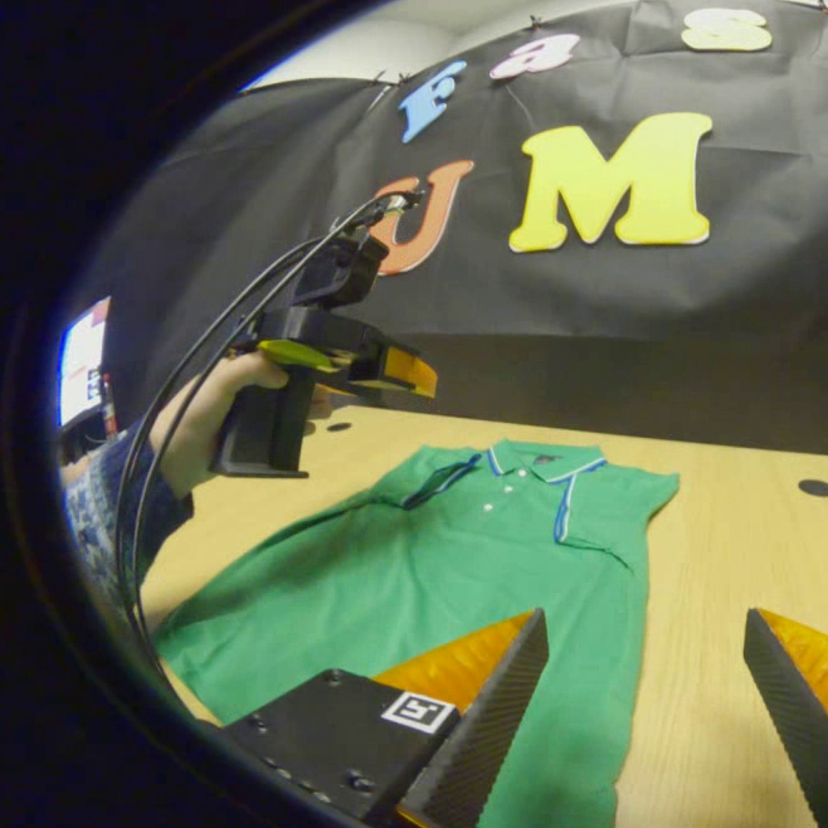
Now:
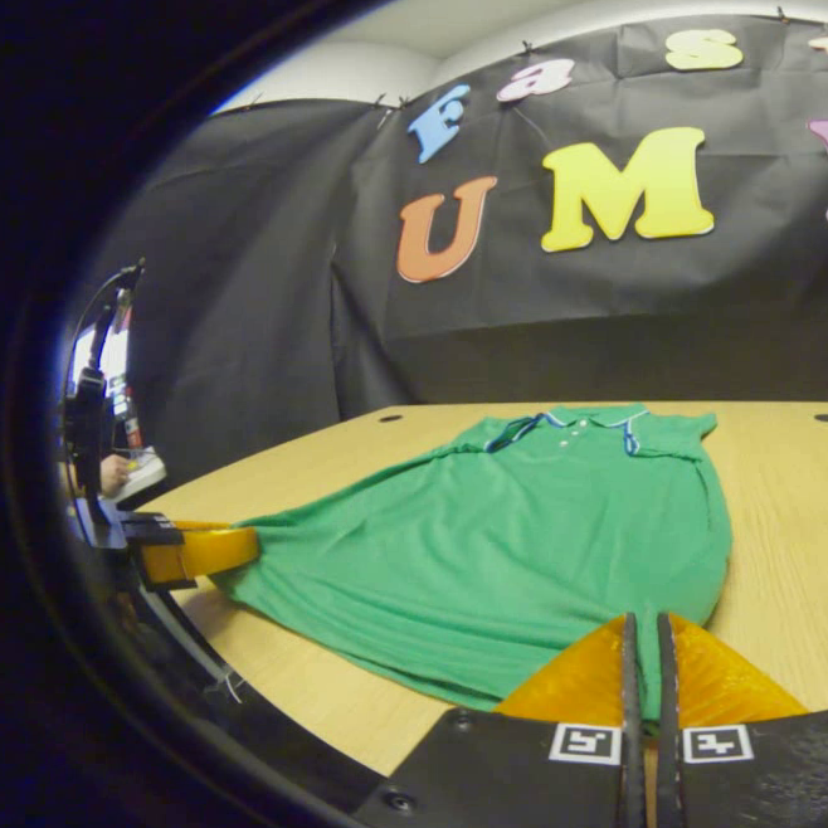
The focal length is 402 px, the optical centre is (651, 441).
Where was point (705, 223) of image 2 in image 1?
[699, 230]
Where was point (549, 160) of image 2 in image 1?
[529, 144]
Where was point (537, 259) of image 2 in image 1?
[503, 260]
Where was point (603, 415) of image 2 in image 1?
[551, 461]
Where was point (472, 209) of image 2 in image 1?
[443, 196]
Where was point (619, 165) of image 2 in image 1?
[606, 153]
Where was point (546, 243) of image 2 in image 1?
[514, 241]
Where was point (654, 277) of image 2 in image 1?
[631, 293]
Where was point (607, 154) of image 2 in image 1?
[594, 139]
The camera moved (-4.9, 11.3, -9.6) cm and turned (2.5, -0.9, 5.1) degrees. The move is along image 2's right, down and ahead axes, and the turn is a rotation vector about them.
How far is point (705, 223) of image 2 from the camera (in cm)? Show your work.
Match in image 1: (699, 230)
Lens distortion: too large to triangulate
Depth ≈ 60.9 cm
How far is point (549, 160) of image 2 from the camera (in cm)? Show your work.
Match in image 1: (529, 144)
Lens distortion: too large to triangulate
Depth ≈ 65.1 cm
